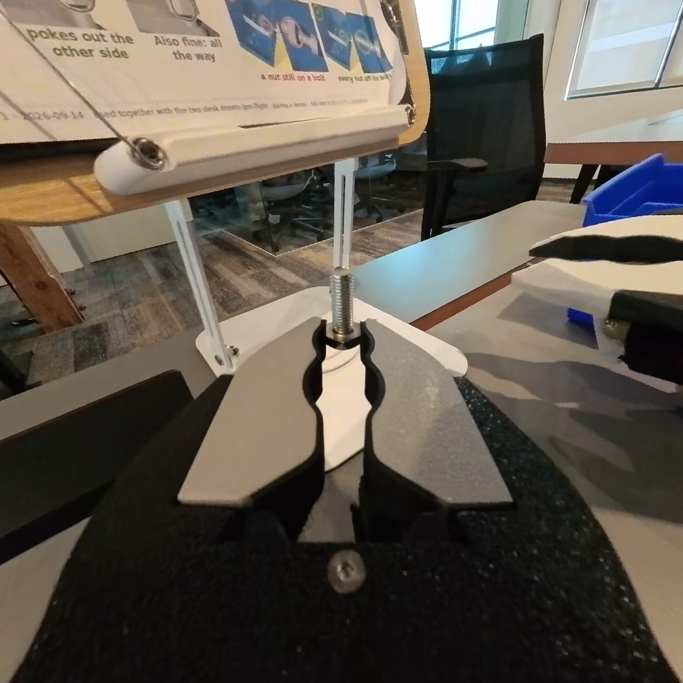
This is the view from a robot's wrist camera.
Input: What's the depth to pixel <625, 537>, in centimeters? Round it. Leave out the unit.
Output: 15
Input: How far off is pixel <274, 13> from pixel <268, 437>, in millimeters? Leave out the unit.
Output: 226
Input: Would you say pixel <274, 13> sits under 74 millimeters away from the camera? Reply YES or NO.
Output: NO.
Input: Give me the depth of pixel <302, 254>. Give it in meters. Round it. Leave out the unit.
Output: 2.57
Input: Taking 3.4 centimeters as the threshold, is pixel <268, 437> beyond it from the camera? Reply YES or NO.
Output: YES.
